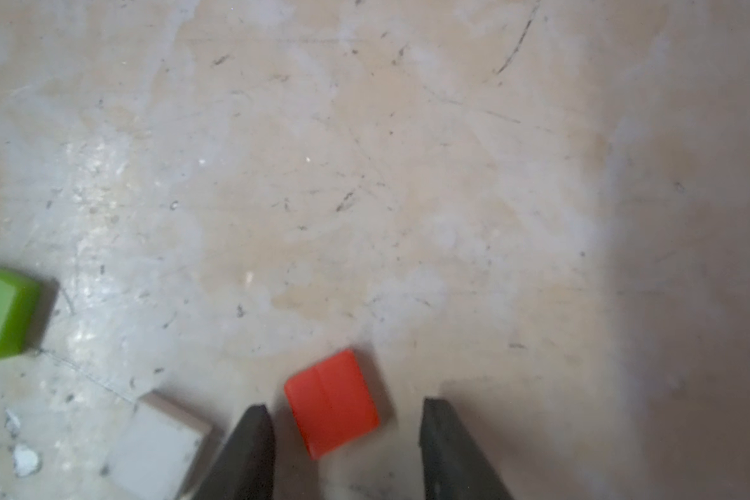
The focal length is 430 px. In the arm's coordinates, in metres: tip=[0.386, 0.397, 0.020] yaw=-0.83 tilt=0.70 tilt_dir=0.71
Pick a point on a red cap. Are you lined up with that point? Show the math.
Red cap: pixel (332, 403)
Going straight down, the gripper lands at: (346, 439)
Offset right in the picture ≈ -0.003 m
Offset up in the picture ≈ 0.007 m
Picture right, in the arm's axes = (cos(yaw), sin(yaw)) = (cos(-0.83), sin(-0.83)) = (0.675, -0.738)
Picture up, in the arm's axes = (-sin(yaw), cos(yaw)) = (0.738, 0.675)
Move = offset right × picture right + offset up × picture up = -0.003 × (0.675, -0.738) + 0.007 × (0.738, 0.675) = (0.003, 0.007) m
Target = tip + move = (0.386, 0.397) + (0.003, 0.007) = (0.389, 0.404) m
Distance to move = √(0.003² + 0.007²) = 0.008 m
Lined up (within 0.02 m)? 0.008 < 0.02, so yes
